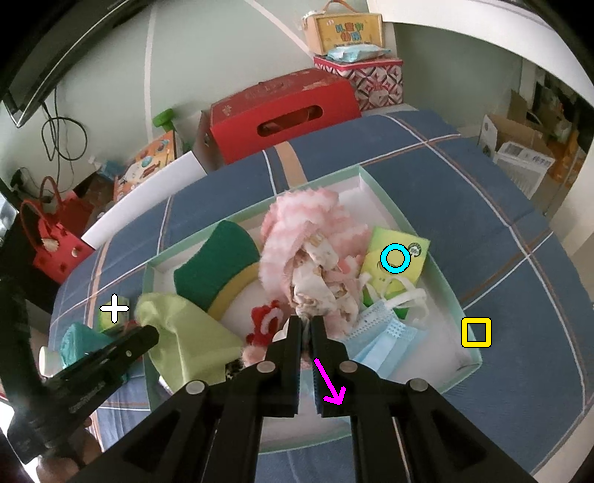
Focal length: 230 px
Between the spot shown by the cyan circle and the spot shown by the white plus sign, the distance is 14.2 in.
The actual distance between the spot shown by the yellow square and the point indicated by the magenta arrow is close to 6.7 in.
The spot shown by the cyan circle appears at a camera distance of 6.5 in.
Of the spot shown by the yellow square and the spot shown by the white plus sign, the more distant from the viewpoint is the spot shown by the white plus sign.
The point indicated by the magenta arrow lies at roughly 2.4 in from the camera.
